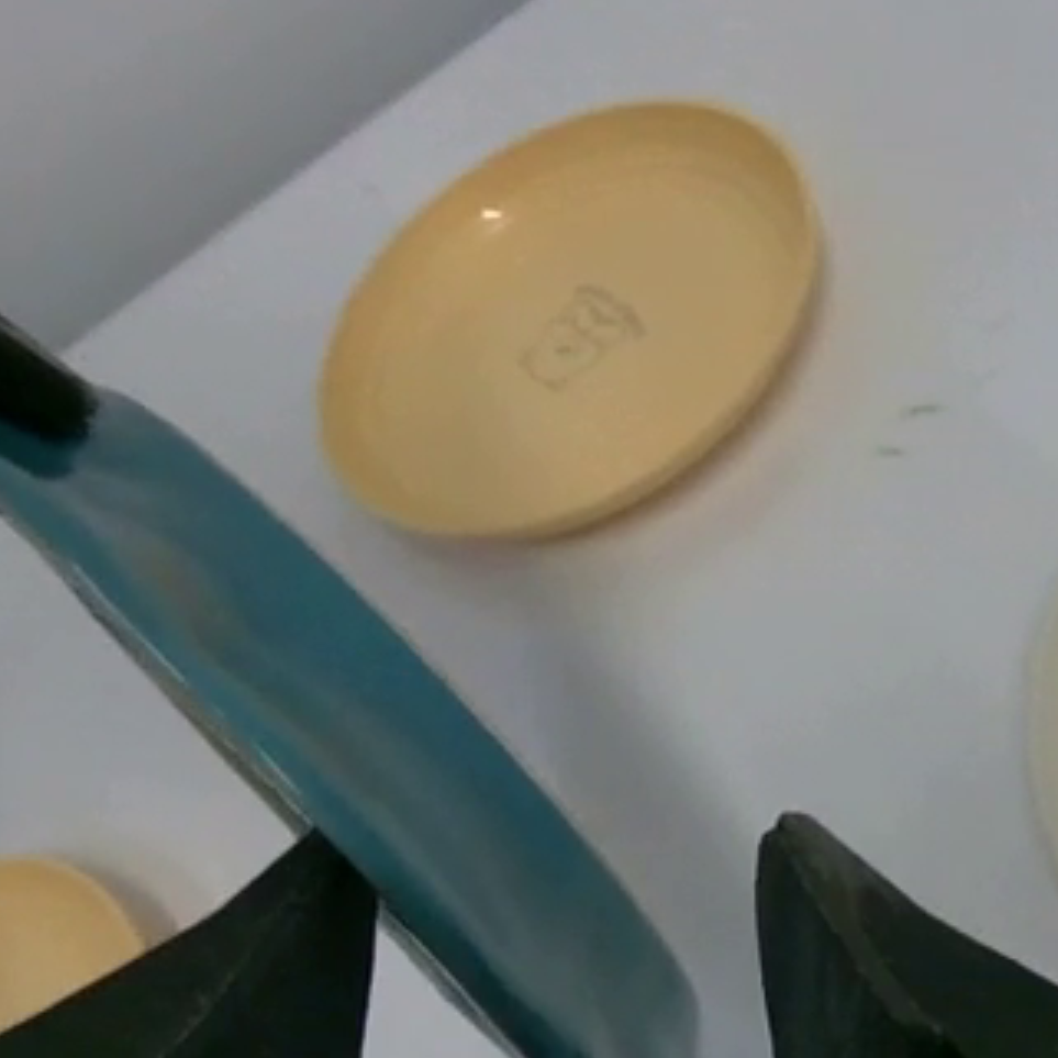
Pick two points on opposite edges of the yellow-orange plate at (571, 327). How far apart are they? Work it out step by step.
Physical size ≈ 19.6 cm
Edge pixels: (344, 483), (795, 167)
Size in the image = √((795 - 344)² + (483 - 167)²) = 551 px
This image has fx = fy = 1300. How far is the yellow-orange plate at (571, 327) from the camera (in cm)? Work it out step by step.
Depth = focal length × physical size / size in the image = 1300 × 19.6 / 551 = 46.2 cm
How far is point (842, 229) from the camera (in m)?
0.456
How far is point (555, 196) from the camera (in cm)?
51.8
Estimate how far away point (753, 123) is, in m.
0.465
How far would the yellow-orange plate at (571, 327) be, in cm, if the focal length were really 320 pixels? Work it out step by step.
Depth = focal length × physical size / size in the image = 320 × 19.6 / 551 = 11.4 cm
